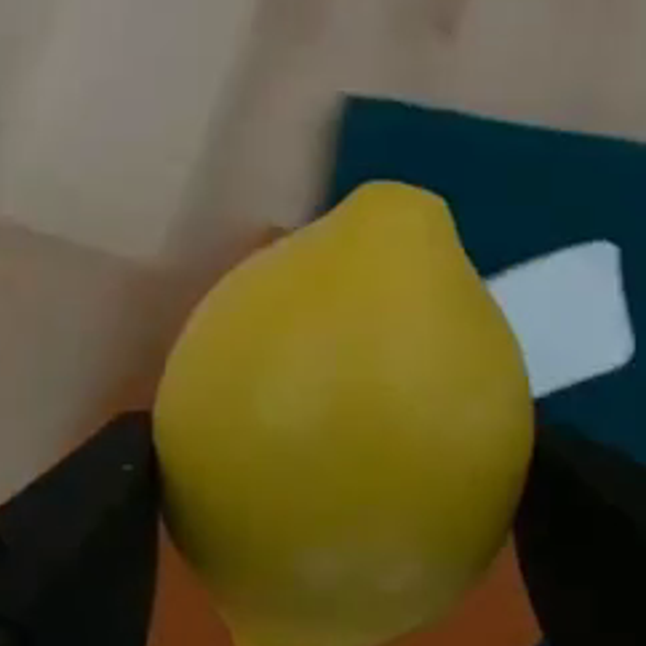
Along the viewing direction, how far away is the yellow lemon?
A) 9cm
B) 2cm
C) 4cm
A

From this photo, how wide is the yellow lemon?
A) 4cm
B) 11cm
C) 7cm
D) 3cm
A

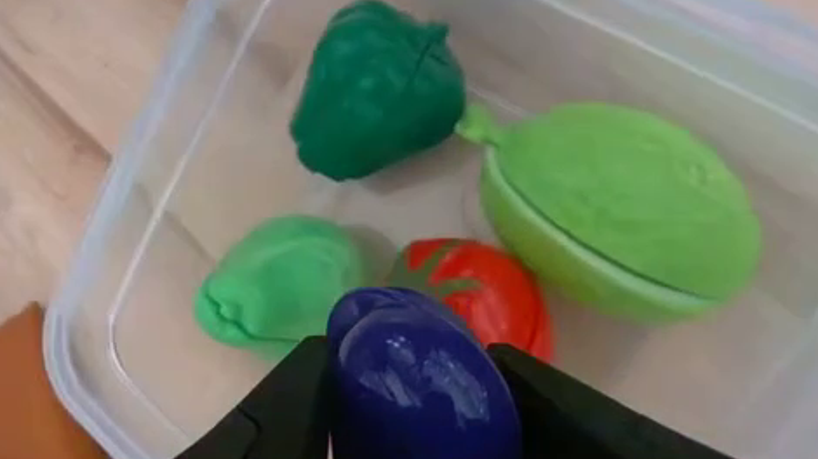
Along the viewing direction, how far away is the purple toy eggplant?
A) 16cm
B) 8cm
B

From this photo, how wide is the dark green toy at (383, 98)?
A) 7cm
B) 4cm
B

